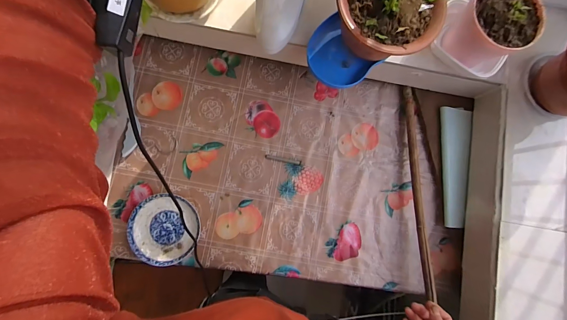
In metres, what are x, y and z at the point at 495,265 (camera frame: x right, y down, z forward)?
(0.425, 0.210, 0.567)

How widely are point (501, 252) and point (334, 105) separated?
47.0cm

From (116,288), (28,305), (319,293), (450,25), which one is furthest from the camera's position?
(319,293)

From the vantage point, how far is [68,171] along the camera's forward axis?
19.9 centimetres

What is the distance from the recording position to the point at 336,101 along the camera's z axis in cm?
71.5

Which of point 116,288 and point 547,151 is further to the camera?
point 116,288

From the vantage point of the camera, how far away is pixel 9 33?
193 mm

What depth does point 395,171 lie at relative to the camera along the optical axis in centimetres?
71.2

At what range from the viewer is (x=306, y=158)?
695 millimetres

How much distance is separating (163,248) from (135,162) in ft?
0.676

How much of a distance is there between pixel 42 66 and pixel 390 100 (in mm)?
697

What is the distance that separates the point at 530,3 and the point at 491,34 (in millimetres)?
101

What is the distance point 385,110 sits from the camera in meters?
0.726

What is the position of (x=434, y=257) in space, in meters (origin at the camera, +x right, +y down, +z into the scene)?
(0.365, 0.235, 0.686)

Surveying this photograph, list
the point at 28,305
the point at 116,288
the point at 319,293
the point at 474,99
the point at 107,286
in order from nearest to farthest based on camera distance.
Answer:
the point at 28,305
the point at 107,286
the point at 474,99
the point at 116,288
the point at 319,293

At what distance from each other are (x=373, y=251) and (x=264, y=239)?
26.1 centimetres

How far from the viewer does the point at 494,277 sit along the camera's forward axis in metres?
0.566

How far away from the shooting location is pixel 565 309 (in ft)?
1.822

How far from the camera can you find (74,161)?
0.679 feet

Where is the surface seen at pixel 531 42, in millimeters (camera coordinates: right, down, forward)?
(444, -209, 507)

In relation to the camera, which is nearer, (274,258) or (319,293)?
(274,258)

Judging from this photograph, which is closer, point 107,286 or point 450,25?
point 107,286

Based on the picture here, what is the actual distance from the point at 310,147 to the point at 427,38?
0.329m
